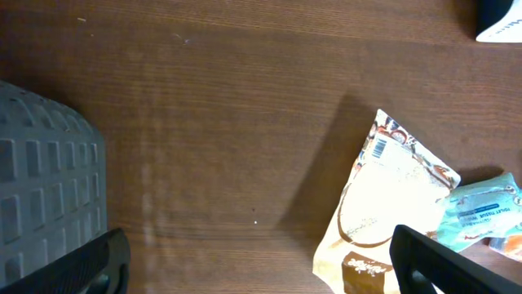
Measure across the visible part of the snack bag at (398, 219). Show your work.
Real span ≈ 12.7 cm
Endpoints: (341, 194), (433, 235)
Span in the image = √((433 − 341)² + (235 − 194)²) = 101 px
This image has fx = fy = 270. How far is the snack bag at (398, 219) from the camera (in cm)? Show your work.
Depth = focal length × real span / span in the image = 270 × 12.7 / 101 = 34.0 cm
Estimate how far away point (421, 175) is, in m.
0.314
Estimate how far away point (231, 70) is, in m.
0.334
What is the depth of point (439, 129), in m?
0.357
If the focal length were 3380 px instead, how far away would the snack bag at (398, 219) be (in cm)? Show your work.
Depth = focal length × real span / span in the image = 3380 × 12.7 / 101 = 425.0 cm
